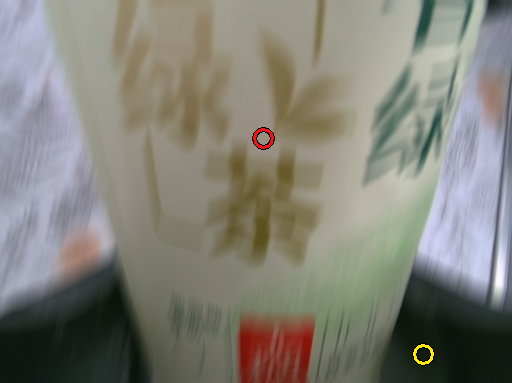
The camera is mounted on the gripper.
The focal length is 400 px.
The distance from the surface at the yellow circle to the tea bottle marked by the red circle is 5 cm.
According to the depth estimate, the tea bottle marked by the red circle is 5 cm from the camera.
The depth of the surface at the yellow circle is 8 cm.
